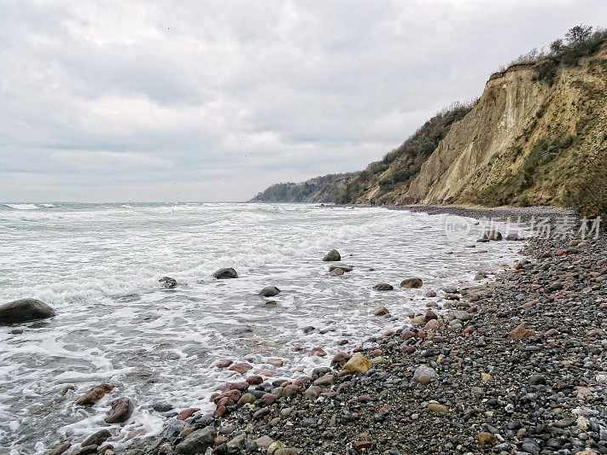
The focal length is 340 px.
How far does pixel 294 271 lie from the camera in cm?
869

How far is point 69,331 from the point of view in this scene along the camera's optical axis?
188 inches

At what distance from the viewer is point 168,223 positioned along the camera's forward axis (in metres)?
22.5

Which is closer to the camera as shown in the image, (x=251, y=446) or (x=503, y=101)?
(x=251, y=446)

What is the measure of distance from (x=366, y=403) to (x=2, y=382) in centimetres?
372

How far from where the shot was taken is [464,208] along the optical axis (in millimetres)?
31239

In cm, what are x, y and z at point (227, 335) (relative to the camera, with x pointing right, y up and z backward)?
(-105, -150, -466)

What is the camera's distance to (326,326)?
16.0 feet

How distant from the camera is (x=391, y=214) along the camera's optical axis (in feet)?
101

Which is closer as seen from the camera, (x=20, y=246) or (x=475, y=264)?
(x=475, y=264)

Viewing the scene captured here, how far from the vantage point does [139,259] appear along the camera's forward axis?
9.39m

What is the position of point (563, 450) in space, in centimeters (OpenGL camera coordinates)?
(148, -127, -199)

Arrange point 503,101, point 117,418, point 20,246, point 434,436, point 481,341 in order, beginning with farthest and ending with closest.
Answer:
point 503,101
point 20,246
point 481,341
point 117,418
point 434,436

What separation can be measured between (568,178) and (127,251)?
25298mm

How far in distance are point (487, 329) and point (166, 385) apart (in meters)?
3.67

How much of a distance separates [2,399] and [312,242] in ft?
35.5

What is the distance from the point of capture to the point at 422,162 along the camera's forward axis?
60143mm

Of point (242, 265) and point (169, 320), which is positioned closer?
point (169, 320)

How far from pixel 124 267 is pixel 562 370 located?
8.53m

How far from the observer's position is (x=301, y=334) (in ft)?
15.3

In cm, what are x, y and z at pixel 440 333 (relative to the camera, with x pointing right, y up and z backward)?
(168, -130, -421)

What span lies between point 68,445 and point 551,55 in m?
39.5

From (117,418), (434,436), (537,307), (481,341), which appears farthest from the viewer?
(537,307)
